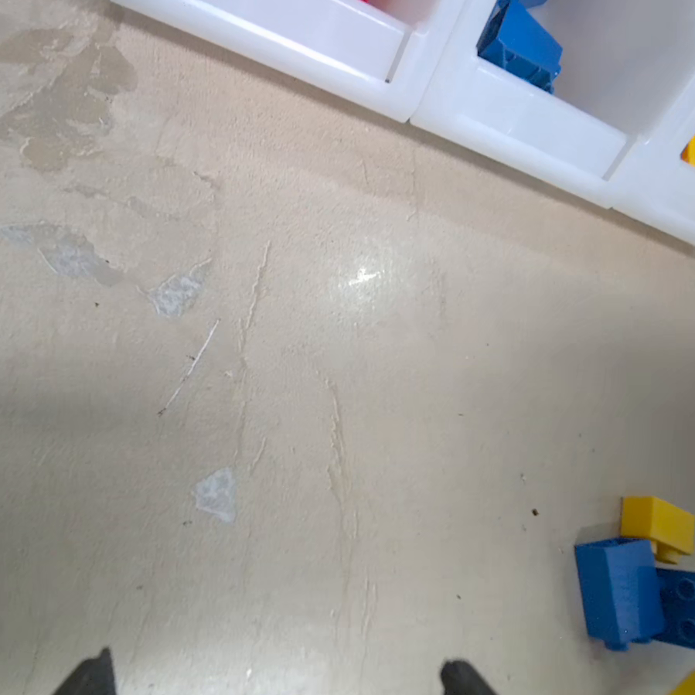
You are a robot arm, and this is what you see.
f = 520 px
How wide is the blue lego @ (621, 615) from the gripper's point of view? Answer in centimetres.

3.5

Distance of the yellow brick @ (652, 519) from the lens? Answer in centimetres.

24.8

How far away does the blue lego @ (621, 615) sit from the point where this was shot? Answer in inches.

9.0

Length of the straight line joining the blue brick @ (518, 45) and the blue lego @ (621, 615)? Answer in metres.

0.259

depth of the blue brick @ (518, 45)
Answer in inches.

10.3

